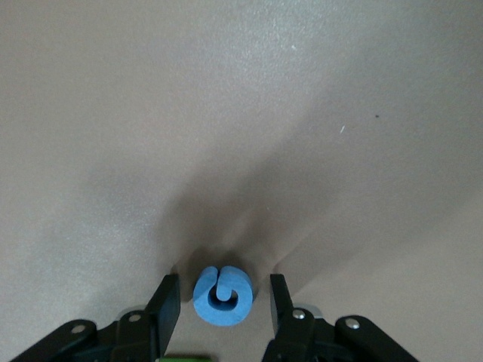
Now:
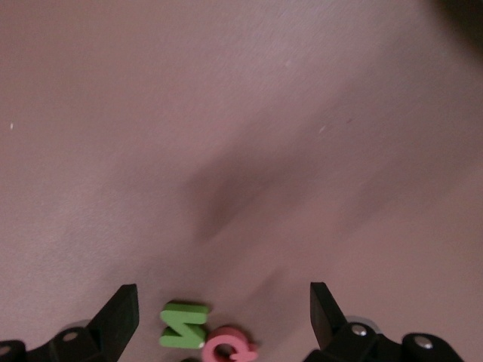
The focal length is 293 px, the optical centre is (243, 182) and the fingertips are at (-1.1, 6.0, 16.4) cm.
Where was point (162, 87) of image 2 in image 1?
[135, 88]
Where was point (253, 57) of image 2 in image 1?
[249, 42]
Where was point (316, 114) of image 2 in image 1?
[335, 109]
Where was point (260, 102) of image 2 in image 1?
[262, 99]
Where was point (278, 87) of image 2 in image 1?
[284, 79]
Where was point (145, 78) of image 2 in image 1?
[112, 79]
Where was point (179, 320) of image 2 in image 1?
out of view
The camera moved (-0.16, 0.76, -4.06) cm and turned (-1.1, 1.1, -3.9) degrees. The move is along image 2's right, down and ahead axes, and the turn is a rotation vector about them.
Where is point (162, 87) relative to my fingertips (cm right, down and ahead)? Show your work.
Same point in image 1: (135, 88)
Lens distortion: small
Corrected for the turn = (135, 88) rotated by (1.1, -1.1, 3.9) degrees = (135, 74)
Shift in x = 135 - 162 = -27 px
Pixels from centre = 135 - 243 = -108 px
Depth = (focal length * move right - pixels from centre * move ahead) / shift = (293 * (-0.16) - (-108) * (-4.06)) / (-27) = (-46.88 - 438.48) / (-27) = -485.36 / (-27) = 18.0 cm
Right of the camera = (x - centre x) * depth / focal length = (162 - 243) * 18.0 / 293 = -5.0 cm
Down from the camera = (y - centre y) * depth / focal length = (87 - 182) * 18.0 / 293 = -5.8 cm
From the fingertips = (right, down, depth) - fingertips = (-5.0, -5.8, 18.0) - (-1.1, 6.0, 16.4) = (-3.9, -11.8, 1.6) cm
Would closing now pinch that exact spot? no
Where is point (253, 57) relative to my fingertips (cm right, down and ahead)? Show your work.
Same point in image 1: (249, 42)
Lens distortion: small
Corrected for the turn = (249, 42) rotated by (1.1, -1.1, 3.9) degrees = (253, 36)
Shift in y = 36 - 57 = -21 px
Pixels from centre = 36 - 182 = -146 px
Depth = (focal length * move down - pixels from centre * move ahead) / shift = (293 * 0.76 - (-146) * (-4.06)) / (-21) = (222.68 - 592.76) / (-21) = -370.08 / (-21) = 17.6 cm
Right of the camera = (x - centre x) * depth / focal length = (253 - 243) * 17.6 / 293 = 0.6 cm
Down from the camera = (y - centre y) * depth / focal length = (57 - 182) * 17.6 / 293 = -7.5 cm
From the fingertips = (right, down, depth) - fingertips = (0.6, -7.5, 17.6) - (-1.1, 6.0, 16.4) = (1.7, -13.5, 1.2) cm
Would closing now pinch that exact spot? no
